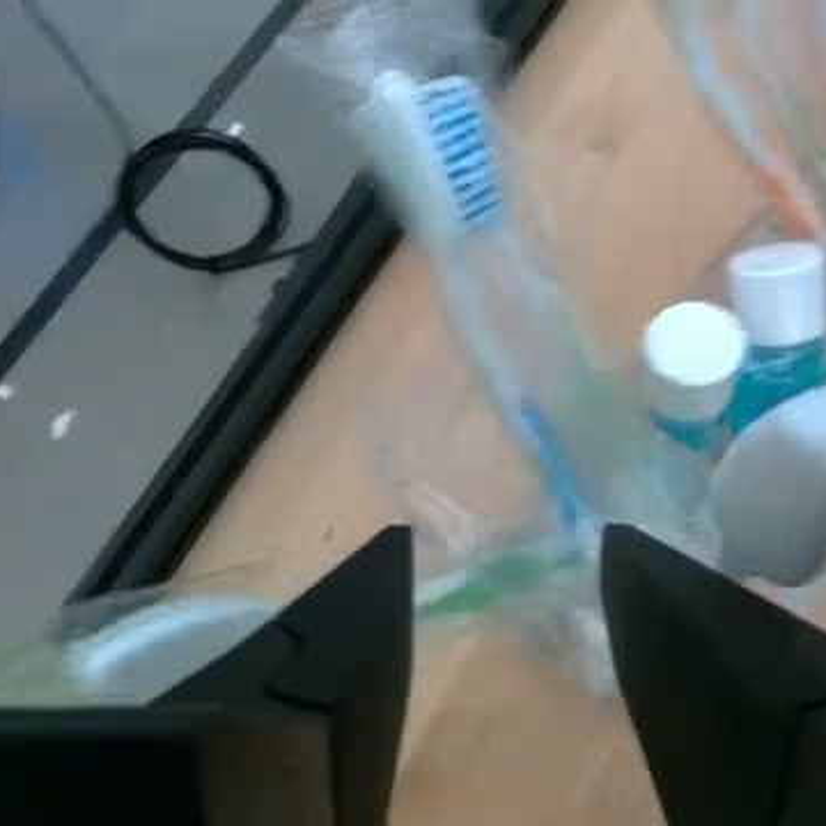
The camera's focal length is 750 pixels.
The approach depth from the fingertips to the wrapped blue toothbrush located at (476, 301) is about 4.6 centimetres.
